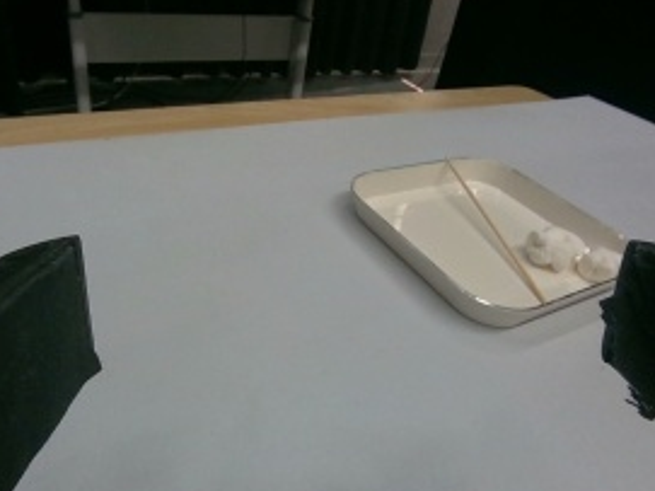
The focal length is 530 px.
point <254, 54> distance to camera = 72 inches
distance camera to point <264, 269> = 12 inches
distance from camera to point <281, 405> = 9 inches
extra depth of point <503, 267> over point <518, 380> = 3 inches
